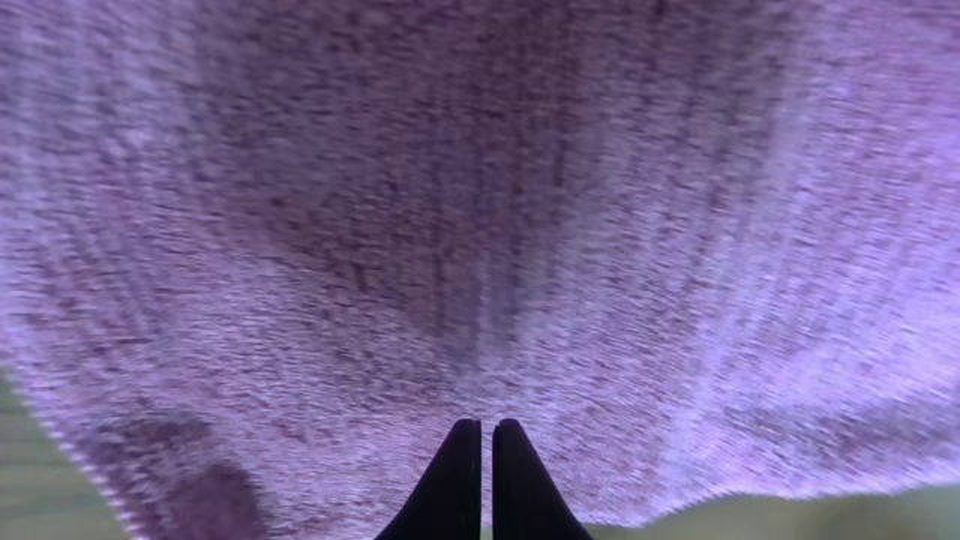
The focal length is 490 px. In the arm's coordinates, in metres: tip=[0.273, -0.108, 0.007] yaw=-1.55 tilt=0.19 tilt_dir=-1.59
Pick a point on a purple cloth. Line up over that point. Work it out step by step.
Purple cloth: pixel (387, 216)
Going straight down, the gripper lands at: (466, 390)
Offset right in the picture ≈ -0.014 m
Offset up in the picture ≈ 0.041 m
Picture right, in the arm's axes = (cos(yaw), sin(yaw)) = (cos(-1.55), sin(-1.55)) = (0.021, -1.000)
Picture up, in the arm's axes = (-sin(yaw), cos(yaw)) = (1.000, 0.021)
Move = offset right * picture right + offset up * picture up = -0.014 * (0.021, -1.000) + 0.041 * (1.000, 0.021) = (0.041, 0.015) m
Goal = tip + move = (0.273, -0.108) + (0.041, 0.015) = (0.314, -0.093) m
Length of the move = sqrt(0.041^2 + 0.015^2) = 0.044 m
Lined up to begin with (within 0.02 m)? 0.044 >= 0.02, so no
